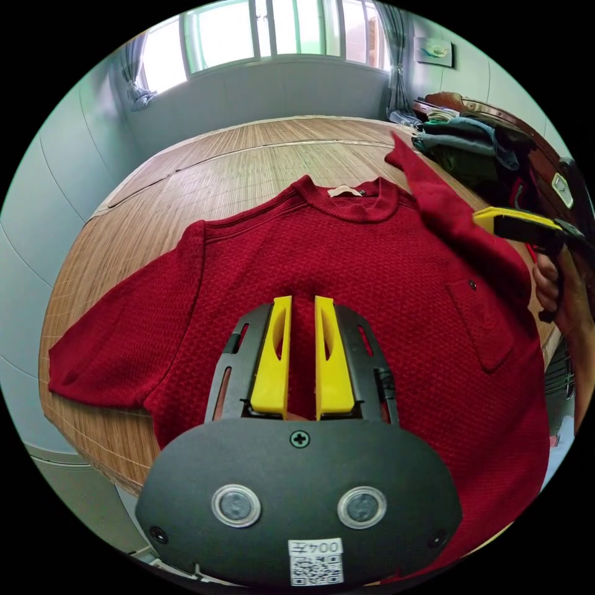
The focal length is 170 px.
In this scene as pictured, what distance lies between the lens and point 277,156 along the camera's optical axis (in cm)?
35.7

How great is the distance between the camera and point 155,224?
0.866ft

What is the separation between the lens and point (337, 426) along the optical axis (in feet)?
0.161

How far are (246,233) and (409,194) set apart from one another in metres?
0.307

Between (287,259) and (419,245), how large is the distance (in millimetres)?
194

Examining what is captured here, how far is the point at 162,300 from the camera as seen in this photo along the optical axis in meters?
0.176

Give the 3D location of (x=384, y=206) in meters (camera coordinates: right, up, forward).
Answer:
(0.139, 0.163, 0.246)

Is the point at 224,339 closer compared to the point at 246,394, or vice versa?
the point at 246,394

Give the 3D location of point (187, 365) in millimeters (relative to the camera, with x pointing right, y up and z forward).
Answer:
(-111, -60, 143)

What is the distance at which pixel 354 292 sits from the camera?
0.582ft

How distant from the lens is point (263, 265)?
19.6cm

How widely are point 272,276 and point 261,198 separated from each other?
6.92 inches

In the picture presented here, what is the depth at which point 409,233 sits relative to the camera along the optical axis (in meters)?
0.223

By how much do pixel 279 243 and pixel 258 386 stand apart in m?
0.180

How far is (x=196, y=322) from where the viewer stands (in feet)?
0.529

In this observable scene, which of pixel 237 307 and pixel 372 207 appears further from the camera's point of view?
pixel 372 207

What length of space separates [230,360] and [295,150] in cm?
54.7

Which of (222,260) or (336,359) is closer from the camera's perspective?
(336,359)

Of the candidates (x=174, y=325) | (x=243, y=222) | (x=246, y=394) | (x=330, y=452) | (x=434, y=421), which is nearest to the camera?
(x=330, y=452)

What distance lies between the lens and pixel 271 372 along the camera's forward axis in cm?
7.4

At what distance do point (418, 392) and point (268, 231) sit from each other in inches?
10.01

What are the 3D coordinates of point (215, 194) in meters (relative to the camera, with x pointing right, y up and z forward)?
(-0.172, 0.217, 0.285)

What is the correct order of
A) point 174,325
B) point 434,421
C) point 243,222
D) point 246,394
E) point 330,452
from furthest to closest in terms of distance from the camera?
point 243,222 → point 174,325 → point 434,421 → point 246,394 → point 330,452
